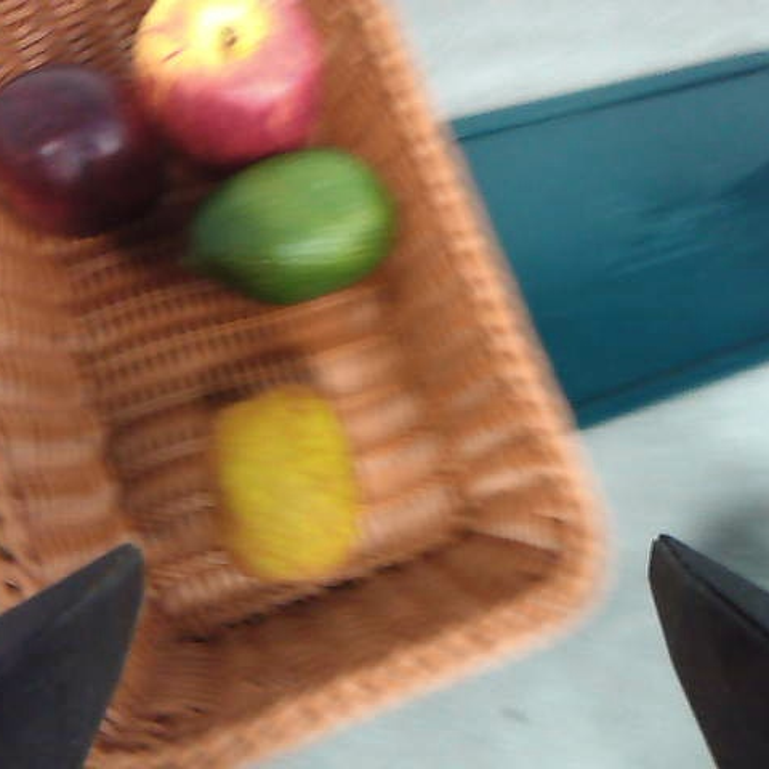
To reach the red apple, the plate @ x=675, y=225 would have to move horizontally in the image, toward the left.
From the plate @ x=675, y=225, the spot where the golden-brown fruit @ x=287, y=481 is lies, in the camera's frame, 177 mm left, 114 mm down and 122 mm back.
For horizontal centring in the image, the dark purple fruit @ x=77, y=146 has to move to the right.
Horizontal move in the image needed to bring the plate @ x=675, y=225 to the green fruit @ x=293, y=225: left.
In image terms, the vertical direction the red apple must move to reach the golden-brown fruit is down.
Vertical direction of the dark purple fruit @ x=77, y=146 from the golden-brown fruit in the frame: up
